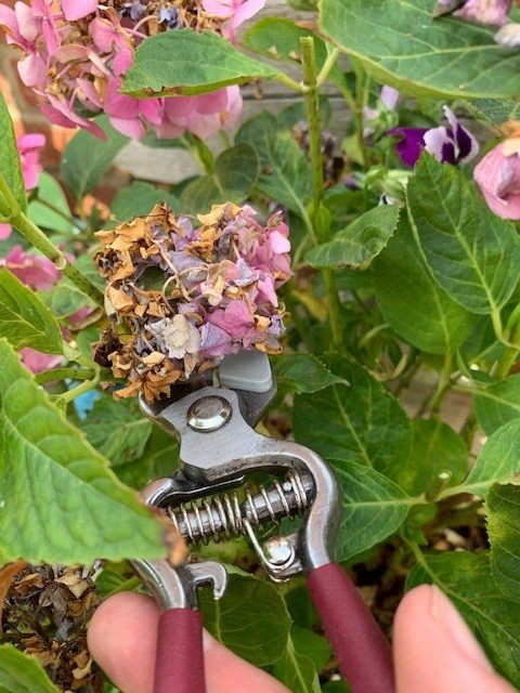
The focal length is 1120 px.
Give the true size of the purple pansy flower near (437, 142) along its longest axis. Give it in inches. 1.8 inches
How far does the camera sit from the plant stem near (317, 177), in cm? 56.3 centimeters
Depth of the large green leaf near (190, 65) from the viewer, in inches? 19.1 inches
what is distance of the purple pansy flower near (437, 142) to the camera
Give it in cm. 55.9 centimeters
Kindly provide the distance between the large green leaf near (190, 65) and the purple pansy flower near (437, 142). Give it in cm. 14.2 centimeters
